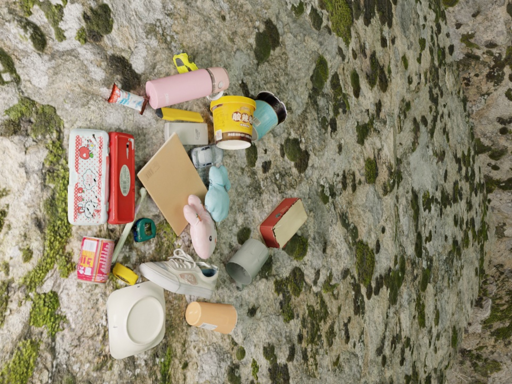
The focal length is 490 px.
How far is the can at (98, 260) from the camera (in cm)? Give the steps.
Edges: (98, 237), (91, 282)
Actual span ≈ 9.5 cm
Span in the image = √((98 − 91)² + (282 − 237)²) = 46 px
Distance from the camera = focal length × actual span ÷ span in the image = 490 × 9.5 ÷ 46 = 101.2 cm
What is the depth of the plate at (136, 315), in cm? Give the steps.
Edges: (135, 284), (135, 354)
Actual span ≈ 16.2 cm
Span in the image = 354 − 284 = 70 px
Distance from the camera = focal length × actual span ÷ span in the image = 490 × 16.2 ÷ 70 = 113.4 cm
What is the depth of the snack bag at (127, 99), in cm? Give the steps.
Edges: (111, 92), (146, 105)
Actual span ≈ 8.4 cm
Span in the image = √((146 − 111)² + (105 − 92)²) = 37 px
Distance from the camera = focal length × actual span ÷ span in the image = 490 × 8.4 ÷ 37 = 111.2 cm
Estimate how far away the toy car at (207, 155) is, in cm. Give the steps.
Edges: (190, 155), (223, 155)
Actual span ≈ 8.5 cm
Span in the image = 223 − 190 = 33 px
Distance from the camera = focal length × actual span ÷ span in the image = 490 × 8.5 ÷ 33 = 126.2 cm
